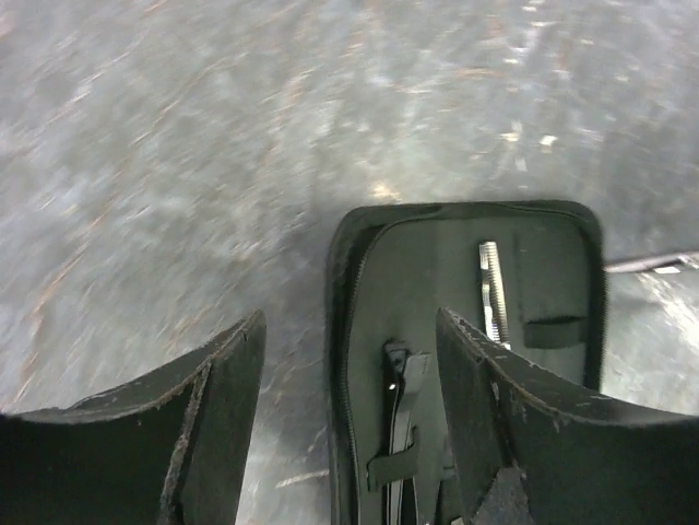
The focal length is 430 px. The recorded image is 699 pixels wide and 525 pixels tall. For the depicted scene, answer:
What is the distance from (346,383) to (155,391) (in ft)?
0.554

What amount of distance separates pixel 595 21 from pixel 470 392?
25.7cm

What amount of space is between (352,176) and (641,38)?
0.670ft

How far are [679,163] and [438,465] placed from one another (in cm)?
25.2

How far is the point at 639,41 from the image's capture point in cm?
26.2

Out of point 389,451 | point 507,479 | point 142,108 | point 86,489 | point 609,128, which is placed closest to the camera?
point 86,489

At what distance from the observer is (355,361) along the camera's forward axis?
9.49 inches

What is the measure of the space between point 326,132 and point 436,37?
0.266 ft

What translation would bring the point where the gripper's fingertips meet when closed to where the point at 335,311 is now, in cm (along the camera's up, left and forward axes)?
(-0.7, 0.9, 8.6)

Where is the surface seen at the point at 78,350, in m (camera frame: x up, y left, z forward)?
(-0.042, 0.136, 0.208)

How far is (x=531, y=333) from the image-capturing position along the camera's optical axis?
258mm

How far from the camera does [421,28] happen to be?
0.750 feet

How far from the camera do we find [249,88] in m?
0.212

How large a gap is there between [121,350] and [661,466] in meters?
0.226

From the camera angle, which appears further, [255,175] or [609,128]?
[609,128]

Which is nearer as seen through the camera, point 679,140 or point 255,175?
point 255,175

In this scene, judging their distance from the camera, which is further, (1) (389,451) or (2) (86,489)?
(1) (389,451)

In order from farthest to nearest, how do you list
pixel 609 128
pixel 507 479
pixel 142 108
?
pixel 609 128 > pixel 142 108 > pixel 507 479

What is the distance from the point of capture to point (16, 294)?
0.199 meters

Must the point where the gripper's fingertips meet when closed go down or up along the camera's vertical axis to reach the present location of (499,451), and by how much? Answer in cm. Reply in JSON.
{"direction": "down", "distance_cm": 1.9}

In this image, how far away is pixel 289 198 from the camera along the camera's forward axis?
0.732ft

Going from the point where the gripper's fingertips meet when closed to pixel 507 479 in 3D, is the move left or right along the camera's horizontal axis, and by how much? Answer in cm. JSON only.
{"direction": "right", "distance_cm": 3.0}

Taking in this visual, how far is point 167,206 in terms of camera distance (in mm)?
210

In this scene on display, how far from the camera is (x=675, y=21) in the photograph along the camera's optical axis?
26.6 centimetres

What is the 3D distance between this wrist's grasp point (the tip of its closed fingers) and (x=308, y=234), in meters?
0.089

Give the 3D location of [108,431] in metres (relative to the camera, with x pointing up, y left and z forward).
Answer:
(-0.022, 0.032, 0.055)

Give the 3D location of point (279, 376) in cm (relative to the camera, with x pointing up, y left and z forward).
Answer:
(-6.1, 4.2, 23.3)
